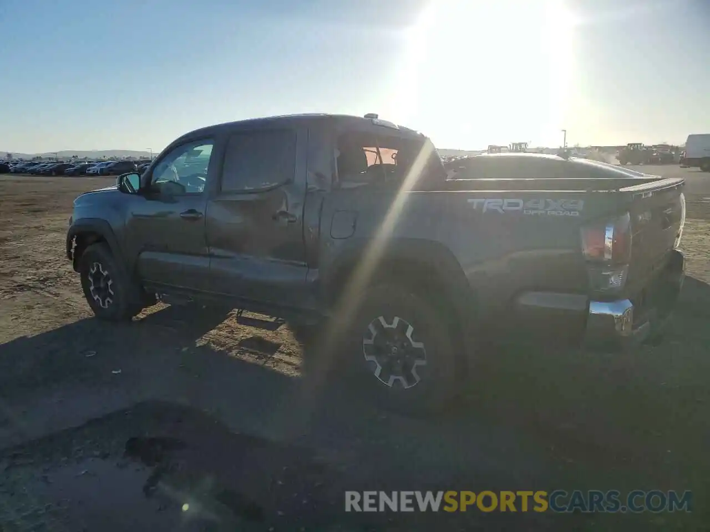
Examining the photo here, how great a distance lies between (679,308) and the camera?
20.1 ft

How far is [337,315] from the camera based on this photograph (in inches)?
164

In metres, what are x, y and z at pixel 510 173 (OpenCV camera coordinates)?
(2.52, -1.51, 9.02)

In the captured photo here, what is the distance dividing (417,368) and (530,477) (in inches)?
38.7

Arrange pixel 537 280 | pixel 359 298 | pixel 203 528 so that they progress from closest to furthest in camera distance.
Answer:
pixel 203 528, pixel 537 280, pixel 359 298

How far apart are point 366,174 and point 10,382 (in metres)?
3.37

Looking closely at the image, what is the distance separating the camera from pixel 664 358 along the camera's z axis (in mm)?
4785

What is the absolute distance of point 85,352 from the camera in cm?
524

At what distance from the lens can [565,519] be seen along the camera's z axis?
2.81m

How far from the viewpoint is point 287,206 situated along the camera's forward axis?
429cm

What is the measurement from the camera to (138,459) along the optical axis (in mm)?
3375

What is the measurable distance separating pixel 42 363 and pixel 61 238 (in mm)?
8597

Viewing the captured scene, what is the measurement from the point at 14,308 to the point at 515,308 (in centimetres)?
606

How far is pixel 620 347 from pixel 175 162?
422 centimetres

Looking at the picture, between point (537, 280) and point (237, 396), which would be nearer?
point (537, 280)

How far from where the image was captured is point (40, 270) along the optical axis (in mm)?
8938

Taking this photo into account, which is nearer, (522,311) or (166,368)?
(522,311)

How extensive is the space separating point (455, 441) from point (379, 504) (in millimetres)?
820

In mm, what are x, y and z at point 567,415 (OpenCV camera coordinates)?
(1485, 1044, 3867)

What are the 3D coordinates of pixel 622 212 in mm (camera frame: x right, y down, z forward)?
(1449, -290, 3006)

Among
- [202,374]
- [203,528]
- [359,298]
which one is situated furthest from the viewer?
[202,374]

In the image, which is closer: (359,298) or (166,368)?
(359,298)

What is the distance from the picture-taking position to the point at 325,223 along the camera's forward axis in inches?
160
